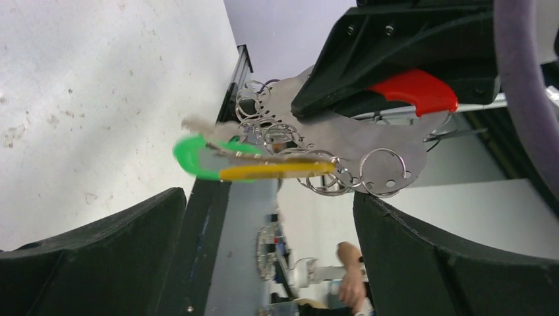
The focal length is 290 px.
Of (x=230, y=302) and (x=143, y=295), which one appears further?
(x=230, y=302)

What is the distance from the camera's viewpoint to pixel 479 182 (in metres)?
2.73

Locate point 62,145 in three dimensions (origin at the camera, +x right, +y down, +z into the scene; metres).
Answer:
(-0.177, -0.013, 0.232)

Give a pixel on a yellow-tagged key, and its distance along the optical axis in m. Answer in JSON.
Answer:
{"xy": [277, 171], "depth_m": 0.148}

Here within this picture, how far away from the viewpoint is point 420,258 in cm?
7.8

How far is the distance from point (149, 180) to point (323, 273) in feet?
3.18

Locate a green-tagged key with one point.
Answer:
(194, 155)

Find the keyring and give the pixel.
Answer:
[369,131]

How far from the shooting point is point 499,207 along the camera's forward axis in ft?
8.44

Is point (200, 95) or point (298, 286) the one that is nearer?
point (200, 95)

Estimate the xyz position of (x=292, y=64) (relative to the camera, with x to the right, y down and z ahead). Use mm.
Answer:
(45, -305, 897)

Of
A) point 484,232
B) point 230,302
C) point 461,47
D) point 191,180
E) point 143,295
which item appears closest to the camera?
point 143,295

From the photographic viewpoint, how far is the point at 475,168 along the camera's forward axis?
9.260 ft

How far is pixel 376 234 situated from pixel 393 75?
10.7 cm

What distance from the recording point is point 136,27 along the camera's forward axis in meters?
0.35

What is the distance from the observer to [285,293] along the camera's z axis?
1149 mm

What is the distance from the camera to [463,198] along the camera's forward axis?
2.66 metres

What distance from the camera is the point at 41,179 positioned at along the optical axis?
212 mm

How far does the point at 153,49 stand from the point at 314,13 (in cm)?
55.2

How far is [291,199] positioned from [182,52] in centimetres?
255.2
